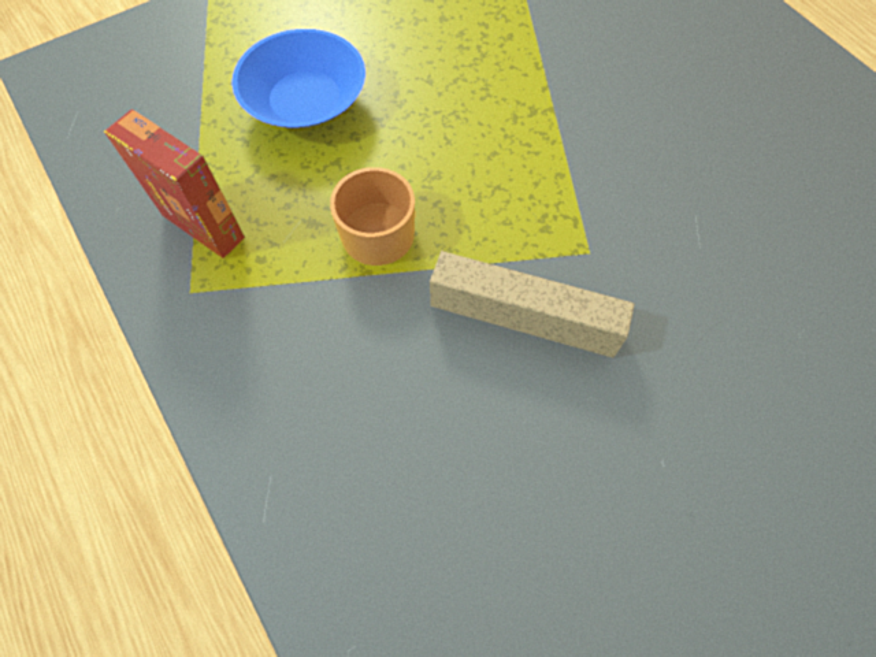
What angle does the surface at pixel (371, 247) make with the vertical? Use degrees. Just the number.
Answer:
2
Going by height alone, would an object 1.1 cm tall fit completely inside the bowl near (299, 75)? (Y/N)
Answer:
Y
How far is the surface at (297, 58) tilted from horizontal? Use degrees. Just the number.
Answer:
46
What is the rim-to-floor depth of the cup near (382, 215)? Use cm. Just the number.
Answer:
3.3
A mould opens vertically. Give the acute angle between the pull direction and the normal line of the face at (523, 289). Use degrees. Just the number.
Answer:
0
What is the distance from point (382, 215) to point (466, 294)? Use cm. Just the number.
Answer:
9.5
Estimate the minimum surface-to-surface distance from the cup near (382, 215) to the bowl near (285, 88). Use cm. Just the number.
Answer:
5.8
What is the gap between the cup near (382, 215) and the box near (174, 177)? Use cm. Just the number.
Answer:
6.3
